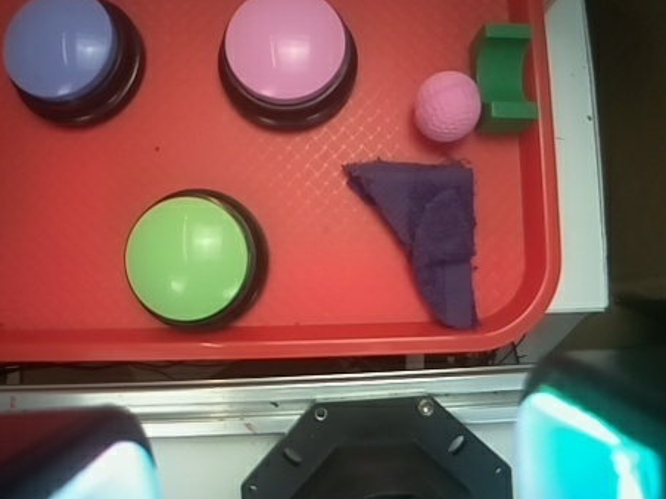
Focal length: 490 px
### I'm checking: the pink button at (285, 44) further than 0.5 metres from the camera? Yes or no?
no

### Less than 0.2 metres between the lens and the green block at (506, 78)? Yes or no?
no

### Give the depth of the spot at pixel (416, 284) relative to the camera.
~0.308 metres

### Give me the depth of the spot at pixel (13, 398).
~0.307 metres

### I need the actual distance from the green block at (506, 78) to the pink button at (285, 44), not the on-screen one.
~0.145 metres

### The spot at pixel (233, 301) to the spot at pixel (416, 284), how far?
~0.114 metres

